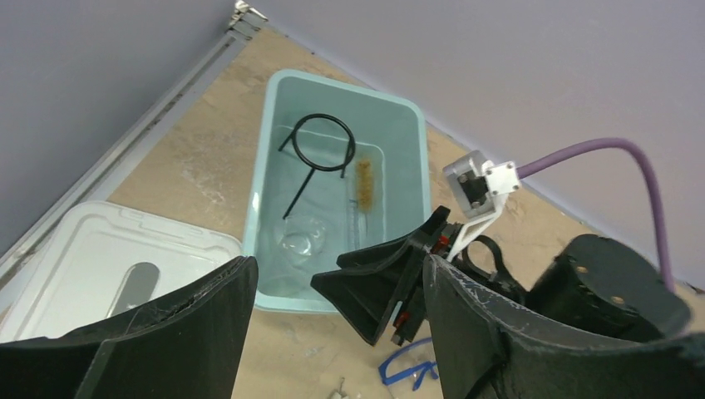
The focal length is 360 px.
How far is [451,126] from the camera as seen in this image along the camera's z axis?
69.8cm

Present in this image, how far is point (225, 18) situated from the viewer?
2.063ft

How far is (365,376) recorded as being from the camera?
1.580 ft

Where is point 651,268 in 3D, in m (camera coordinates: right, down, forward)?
(0.171, 0.038, 0.206)

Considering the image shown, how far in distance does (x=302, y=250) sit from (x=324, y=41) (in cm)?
39.0

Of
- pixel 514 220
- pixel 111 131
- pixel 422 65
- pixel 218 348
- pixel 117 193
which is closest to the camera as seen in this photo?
pixel 218 348

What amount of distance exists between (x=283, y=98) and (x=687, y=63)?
0.53 m

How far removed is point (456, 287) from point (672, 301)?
0.551 feet

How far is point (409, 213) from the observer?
47.5 cm

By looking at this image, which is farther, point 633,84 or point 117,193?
point 633,84

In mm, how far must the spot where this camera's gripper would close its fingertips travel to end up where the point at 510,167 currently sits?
152

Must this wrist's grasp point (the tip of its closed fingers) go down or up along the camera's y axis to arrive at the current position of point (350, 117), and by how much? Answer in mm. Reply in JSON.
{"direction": "up", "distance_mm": 147}

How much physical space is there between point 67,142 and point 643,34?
0.73 m

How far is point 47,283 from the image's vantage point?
38.7 cm

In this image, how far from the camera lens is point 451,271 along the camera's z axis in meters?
0.12

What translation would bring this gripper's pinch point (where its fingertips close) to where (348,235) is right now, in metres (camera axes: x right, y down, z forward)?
(-0.006, 0.025, 0.396)

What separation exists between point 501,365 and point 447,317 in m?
0.04

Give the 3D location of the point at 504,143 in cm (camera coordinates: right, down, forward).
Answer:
(28.0, -11.4, 68.2)

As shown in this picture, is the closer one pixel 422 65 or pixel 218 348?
pixel 218 348

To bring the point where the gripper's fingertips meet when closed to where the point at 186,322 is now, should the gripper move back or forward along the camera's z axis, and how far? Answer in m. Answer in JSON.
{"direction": "back", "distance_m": 0.061}

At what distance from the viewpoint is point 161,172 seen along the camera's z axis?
48.7cm

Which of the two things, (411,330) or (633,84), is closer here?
(411,330)

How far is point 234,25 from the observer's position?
2.124ft

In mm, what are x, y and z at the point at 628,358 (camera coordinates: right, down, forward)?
(32, 18, 42)

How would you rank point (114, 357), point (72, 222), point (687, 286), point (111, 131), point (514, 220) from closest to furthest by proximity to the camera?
point (114, 357), point (72, 222), point (111, 131), point (514, 220), point (687, 286)

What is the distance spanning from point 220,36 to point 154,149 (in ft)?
0.87

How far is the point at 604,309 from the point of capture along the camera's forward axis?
189mm
